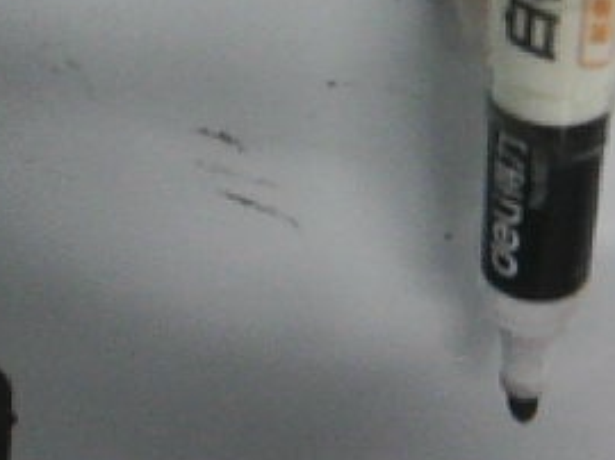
How far does the camera sit from the black-and-white marker seen at column 556, row 37? In millimeters, please. Format: JSON
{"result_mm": 118}

Could you check which is nearer to the camera, the spot at pixel column 96, row 190 or the spot at pixel column 438, row 112? Format: JSON
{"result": "spot at pixel column 438, row 112"}

Need to know the nearer one: the spot at pixel column 244, row 78 or the spot at pixel column 365, row 372. Format: JSON
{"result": "spot at pixel column 244, row 78"}

Looking at this photo, would you say the spot at pixel column 76, row 326 is nearer to the camera than the spot at pixel column 602, row 317? Format: JSON
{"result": false}

How far into the scene is the spot at pixel column 454, row 137, counting from the camera? In millimeters, please. Format: JSON
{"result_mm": 163}

